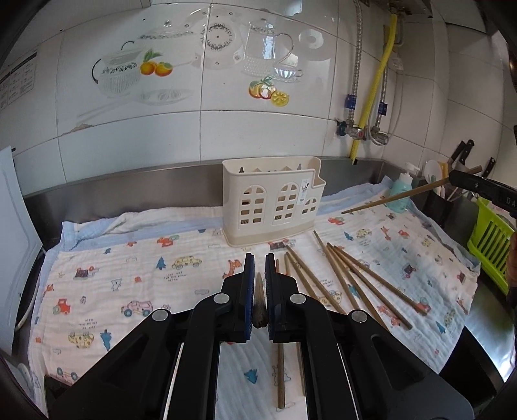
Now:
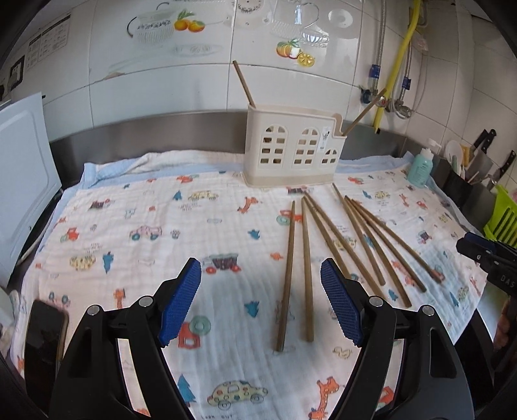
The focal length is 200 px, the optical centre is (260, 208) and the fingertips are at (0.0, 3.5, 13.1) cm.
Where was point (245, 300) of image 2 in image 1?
[244, 369]
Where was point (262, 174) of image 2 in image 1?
[243, 234]
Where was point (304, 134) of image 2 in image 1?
[283, 191]
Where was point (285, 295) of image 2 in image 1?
[280, 360]
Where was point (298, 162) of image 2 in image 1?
[279, 217]
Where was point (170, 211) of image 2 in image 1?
[156, 283]
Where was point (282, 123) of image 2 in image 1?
[260, 184]
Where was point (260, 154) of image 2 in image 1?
[240, 216]
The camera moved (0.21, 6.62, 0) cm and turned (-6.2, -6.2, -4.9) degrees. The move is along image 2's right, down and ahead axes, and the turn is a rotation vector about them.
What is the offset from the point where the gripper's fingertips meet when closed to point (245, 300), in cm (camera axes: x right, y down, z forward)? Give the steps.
Match in image 1: (244, 369)
Lens distortion: too large to triangulate
Estimated depth ≈ 19.2 cm
Right of the camera ≈ -1.6 cm
Down from the camera ≈ 9.6 cm
From the fingertips = (right, down, depth) − fingertips = (-1.6, 9.6, 19.2) − (0.0, 3.5, 13.1) = (-1.6, 6.1, 6.1) cm
Between the fingers? no
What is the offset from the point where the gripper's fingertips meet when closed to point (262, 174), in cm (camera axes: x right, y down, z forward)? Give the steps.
Match in image 1: (243, 234)
Lens distortion: small
With the camera's turn undone = (243, 234) rotated by (6.2, 6.2, 4.9) degrees = (264, 212)
Disparity in y = 212 − 174 = 38 px
Pixels from centre = 212 − 208 = 4 px
Depth = (focal length × move down − pixels from centre × move ahead) / disparity = (200 × 6.62 − 4 × 0) / 38 = (1324 − 0) / 38 = 1324 / 38 = 34.8 cm
Right of the camera ≈ 0.2 cm
Down from the camera ≈ -6.0 cm
From the fingertips = (right, down, depth) − fingertips = (0.2, -6.0, 34.8) − (0.0, 3.5, 13.1) = (0.2, -9.5, 21.7) cm
Between the fingers? no
